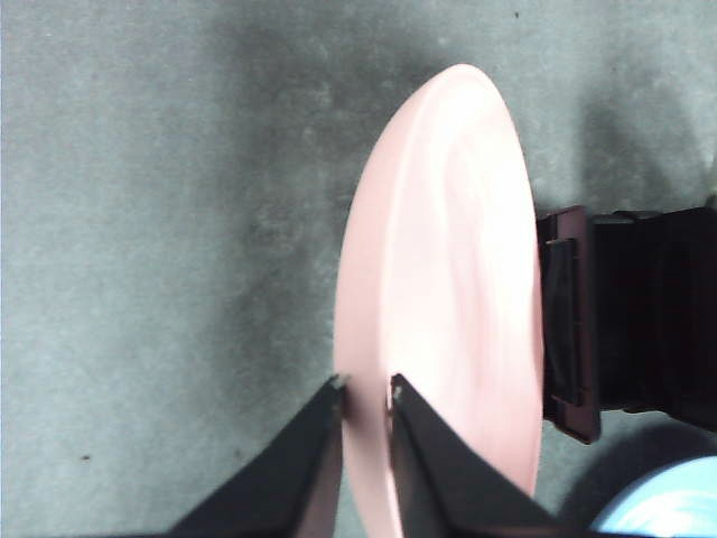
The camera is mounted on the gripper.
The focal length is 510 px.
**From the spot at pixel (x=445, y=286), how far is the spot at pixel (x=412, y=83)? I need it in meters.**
approx 0.147 meters

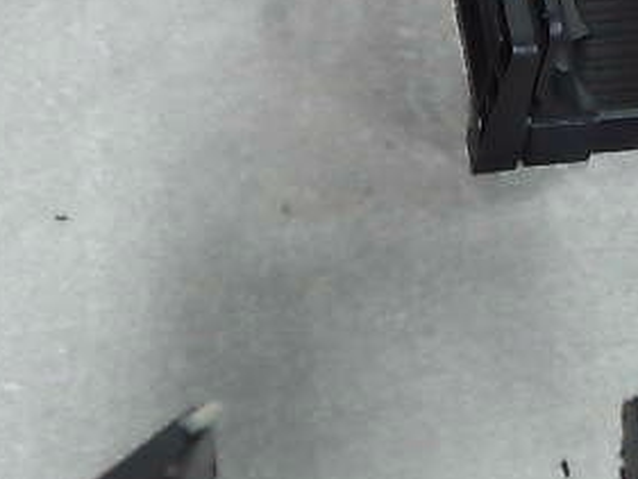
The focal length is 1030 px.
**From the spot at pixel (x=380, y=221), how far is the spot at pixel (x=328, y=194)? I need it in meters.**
approx 0.020 meters

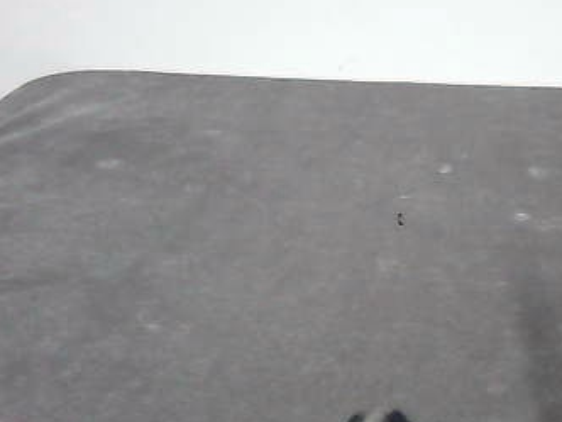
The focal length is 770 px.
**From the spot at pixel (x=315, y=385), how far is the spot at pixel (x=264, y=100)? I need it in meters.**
approx 0.401 meters

